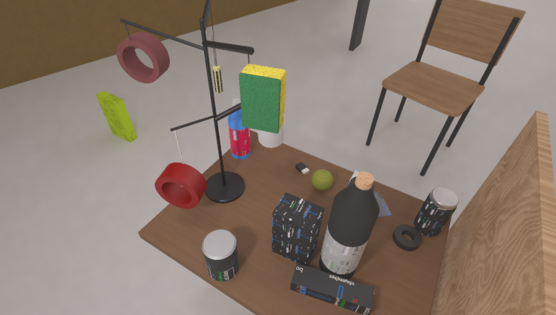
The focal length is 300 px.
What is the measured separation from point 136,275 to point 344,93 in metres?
1.93

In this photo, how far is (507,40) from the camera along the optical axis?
153.0cm

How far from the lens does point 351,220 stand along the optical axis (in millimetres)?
555

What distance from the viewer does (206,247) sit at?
0.65 m

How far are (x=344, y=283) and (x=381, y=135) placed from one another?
62.54 inches

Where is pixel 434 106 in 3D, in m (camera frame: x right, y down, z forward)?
(0.798, -0.259, 1.555)

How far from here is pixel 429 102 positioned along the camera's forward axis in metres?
1.57

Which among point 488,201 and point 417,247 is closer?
point 488,201

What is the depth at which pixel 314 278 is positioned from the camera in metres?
0.68

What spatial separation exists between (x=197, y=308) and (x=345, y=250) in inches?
34.71

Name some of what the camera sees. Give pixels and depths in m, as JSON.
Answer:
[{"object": "bottle", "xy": [238, 134], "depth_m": 0.935}, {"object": "jar", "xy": [436, 211], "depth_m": 0.740}, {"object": "screwdriver", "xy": [217, 73], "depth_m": 0.782}]

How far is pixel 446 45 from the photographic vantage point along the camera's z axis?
1.75 metres

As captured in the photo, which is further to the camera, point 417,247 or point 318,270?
point 417,247

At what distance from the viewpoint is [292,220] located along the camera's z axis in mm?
641

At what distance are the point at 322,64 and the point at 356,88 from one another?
1.561 ft

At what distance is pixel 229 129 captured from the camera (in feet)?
3.08

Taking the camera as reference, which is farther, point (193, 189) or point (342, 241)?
point (193, 189)

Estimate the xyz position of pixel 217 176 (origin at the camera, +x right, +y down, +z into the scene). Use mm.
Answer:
(-185, 59, 927)
